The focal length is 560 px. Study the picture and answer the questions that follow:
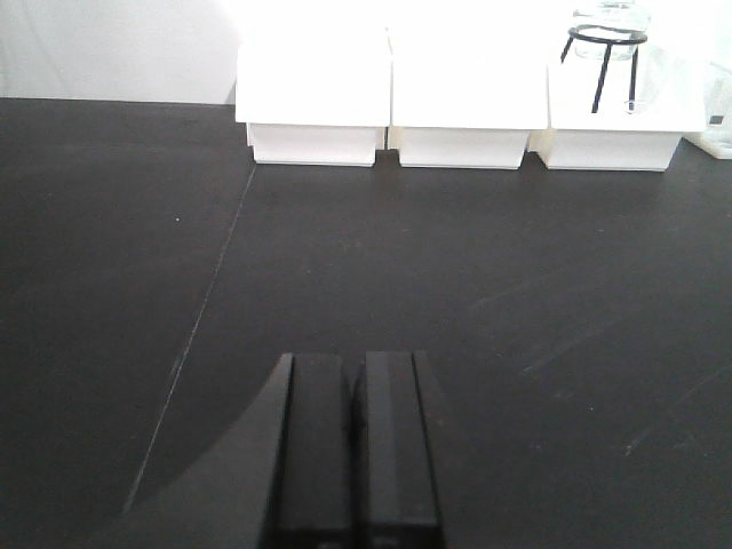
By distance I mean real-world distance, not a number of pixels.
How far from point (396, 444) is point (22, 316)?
1.207 ft

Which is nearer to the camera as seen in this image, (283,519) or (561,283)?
(283,519)

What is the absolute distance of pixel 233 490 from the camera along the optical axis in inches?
2.82

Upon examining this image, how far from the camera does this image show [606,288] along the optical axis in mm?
421

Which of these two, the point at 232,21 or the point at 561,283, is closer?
the point at 561,283

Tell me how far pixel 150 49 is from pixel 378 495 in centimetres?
78.5

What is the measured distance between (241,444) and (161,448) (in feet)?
0.756

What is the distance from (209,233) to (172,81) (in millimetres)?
385

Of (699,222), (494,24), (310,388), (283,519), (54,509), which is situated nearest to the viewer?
(283,519)

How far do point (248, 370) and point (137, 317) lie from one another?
9.5cm

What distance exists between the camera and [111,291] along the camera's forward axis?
0.403 meters

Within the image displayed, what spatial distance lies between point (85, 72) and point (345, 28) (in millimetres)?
371

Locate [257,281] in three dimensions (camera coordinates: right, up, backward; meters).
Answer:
(-0.070, -0.024, -0.419)

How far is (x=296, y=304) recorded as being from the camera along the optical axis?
0.395 meters

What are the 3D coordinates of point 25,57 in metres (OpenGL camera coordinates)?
(-0.431, 0.253, -0.750)

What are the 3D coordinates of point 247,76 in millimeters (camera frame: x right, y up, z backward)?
(-106, 176, -574)

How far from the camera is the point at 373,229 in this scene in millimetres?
492

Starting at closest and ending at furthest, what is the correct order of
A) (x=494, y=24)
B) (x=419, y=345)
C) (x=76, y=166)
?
(x=419, y=345)
(x=76, y=166)
(x=494, y=24)

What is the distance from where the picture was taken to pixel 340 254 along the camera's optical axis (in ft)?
1.491

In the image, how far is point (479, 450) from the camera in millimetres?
289

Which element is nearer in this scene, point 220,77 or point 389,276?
point 389,276

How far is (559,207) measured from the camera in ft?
1.756

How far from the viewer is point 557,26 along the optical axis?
2.178ft
